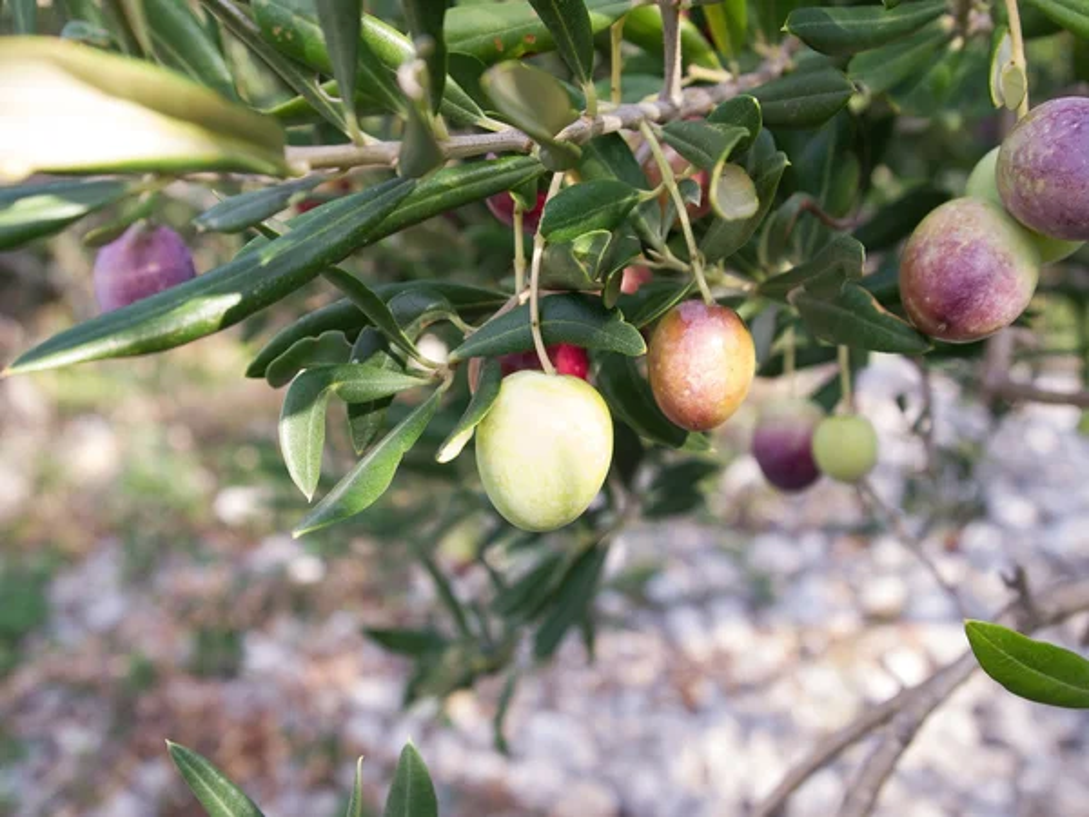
Please report the distance between the lens and the thin twig @ (570, 135).
A) 0.50 m B) 0.23 m C) 0.10 m D) 0.05 m
=> B)
How far away from the viewer does the purple olive @ (968, 271) sit?
A) 0.23 m B) 0.46 m
=> A)
If I'm looking through this camera, how far away is the green leaf @ (225, 285)?
A) 0.07 m B) 0.21 m C) 0.36 m D) 0.12 m
=> B)
How far back from the lens is the spot at pixel (1086, 22)?
A) 0.37 m B) 0.24 m C) 0.16 m
=> B)
What's the as-the-crow-flies distance from the olive stalk @ (538, 282) to the thin twig @ (570, 135) (m)? Roughly is fine.
=> 0.02 m.
